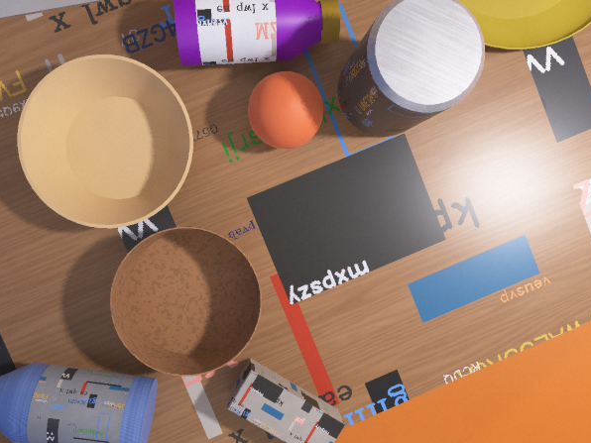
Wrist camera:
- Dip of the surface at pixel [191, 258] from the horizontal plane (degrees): 0 degrees
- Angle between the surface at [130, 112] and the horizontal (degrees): 0 degrees
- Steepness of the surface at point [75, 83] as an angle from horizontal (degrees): 61 degrees
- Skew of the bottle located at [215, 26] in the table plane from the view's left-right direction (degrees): 4 degrees
